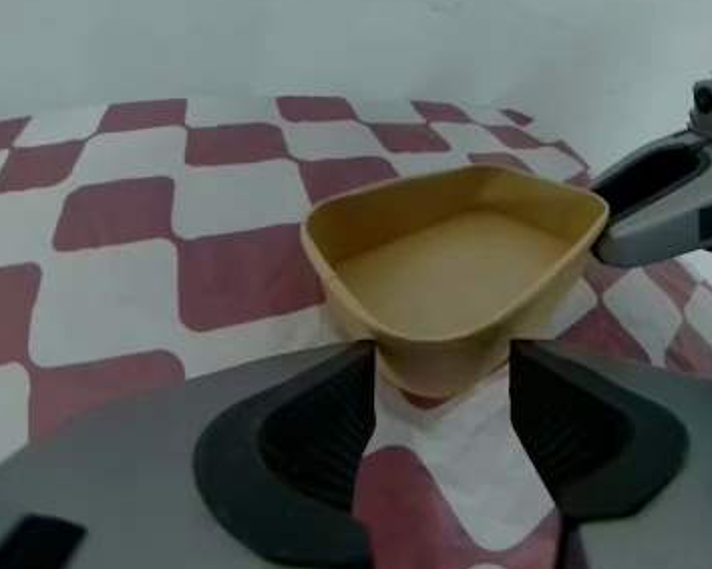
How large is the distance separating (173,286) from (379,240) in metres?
0.117

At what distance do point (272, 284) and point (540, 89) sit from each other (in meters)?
0.545

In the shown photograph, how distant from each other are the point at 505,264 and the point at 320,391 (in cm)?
11.7

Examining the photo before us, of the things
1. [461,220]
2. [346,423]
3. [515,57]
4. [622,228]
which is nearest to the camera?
[346,423]

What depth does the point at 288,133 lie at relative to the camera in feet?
0.885

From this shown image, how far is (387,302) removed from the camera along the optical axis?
0.466 ft

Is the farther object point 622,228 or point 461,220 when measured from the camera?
point 461,220

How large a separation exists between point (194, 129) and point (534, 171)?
372 millimetres

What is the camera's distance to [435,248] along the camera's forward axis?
156mm

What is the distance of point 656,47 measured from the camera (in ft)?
0.767

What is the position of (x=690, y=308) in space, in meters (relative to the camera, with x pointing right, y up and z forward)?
(0.317, -0.052, 0.193)

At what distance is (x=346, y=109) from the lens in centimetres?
31.8

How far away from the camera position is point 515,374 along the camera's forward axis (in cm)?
9.5

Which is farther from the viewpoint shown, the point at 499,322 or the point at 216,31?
the point at 216,31

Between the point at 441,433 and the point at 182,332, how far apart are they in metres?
0.135

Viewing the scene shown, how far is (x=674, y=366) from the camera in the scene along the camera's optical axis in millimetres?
162

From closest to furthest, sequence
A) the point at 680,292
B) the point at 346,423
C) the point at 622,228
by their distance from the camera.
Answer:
the point at 346,423 < the point at 622,228 < the point at 680,292

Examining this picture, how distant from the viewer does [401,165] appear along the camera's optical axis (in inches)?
10.54

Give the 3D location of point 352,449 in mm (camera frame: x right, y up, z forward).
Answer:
(-3, -53, 99)

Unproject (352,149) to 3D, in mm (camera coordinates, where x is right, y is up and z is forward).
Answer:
(-7, 125, 271)

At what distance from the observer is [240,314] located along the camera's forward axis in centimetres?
16.9

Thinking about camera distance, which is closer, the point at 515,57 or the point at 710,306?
the point at 710,306

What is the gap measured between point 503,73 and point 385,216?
0.486 meters
